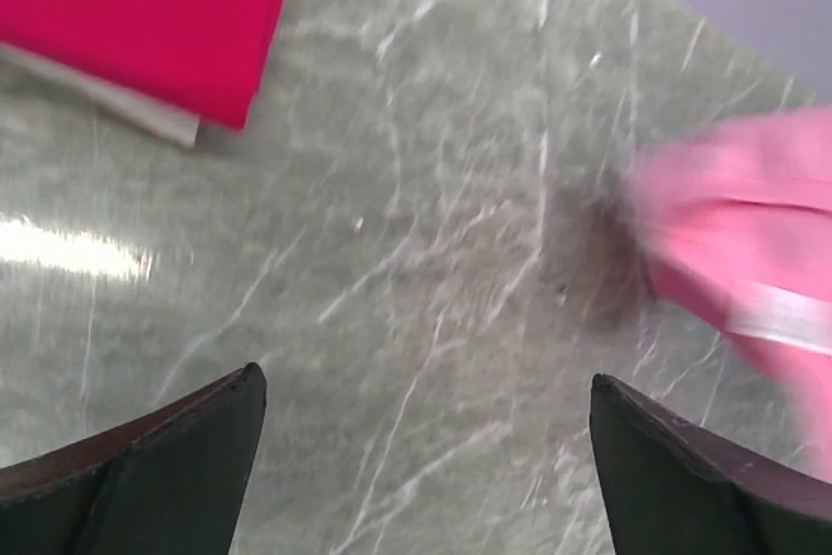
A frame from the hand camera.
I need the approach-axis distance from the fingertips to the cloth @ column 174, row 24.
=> That'd be 0.176 m.
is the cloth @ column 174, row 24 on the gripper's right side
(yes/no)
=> No.
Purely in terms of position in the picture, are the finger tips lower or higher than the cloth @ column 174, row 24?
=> The finger tips are lower in the picture.
